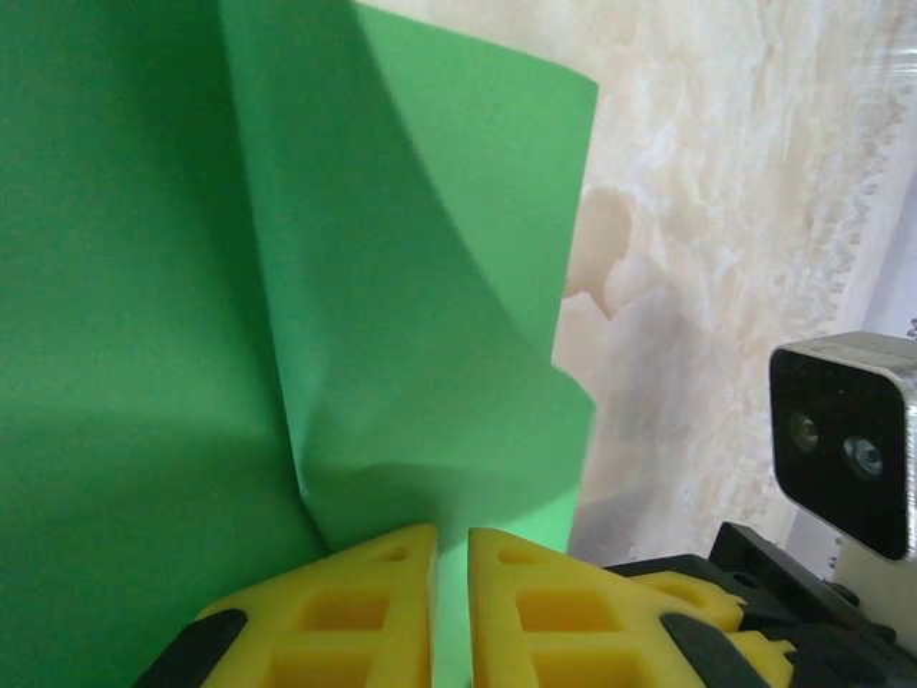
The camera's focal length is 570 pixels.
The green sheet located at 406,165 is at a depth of 7.2 centimeters.
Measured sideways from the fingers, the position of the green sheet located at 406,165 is 0.6 centimeters left.
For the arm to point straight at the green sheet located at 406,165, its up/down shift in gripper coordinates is 6.1 centimeters up.
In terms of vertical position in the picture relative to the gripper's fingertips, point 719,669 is further down.
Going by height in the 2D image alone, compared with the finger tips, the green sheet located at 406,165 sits higher.
